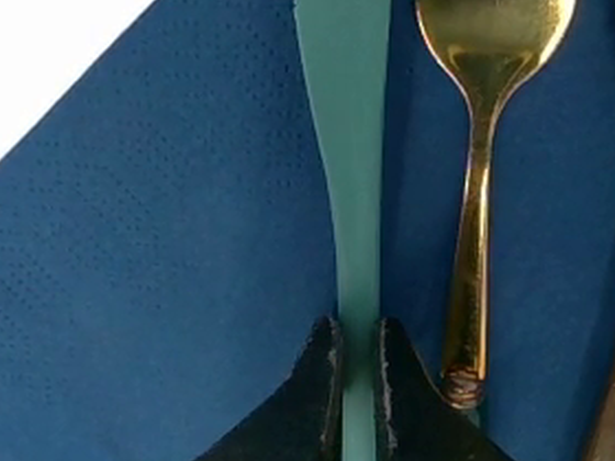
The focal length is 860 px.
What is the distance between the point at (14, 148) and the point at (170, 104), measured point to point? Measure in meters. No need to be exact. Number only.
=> 0.03
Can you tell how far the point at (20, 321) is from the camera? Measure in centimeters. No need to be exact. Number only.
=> 16
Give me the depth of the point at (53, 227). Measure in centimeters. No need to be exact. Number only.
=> 15
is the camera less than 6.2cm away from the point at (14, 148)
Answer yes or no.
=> no
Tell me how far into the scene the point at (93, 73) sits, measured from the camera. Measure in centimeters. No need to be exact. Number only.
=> 14
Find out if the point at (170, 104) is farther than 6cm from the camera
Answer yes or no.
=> yes
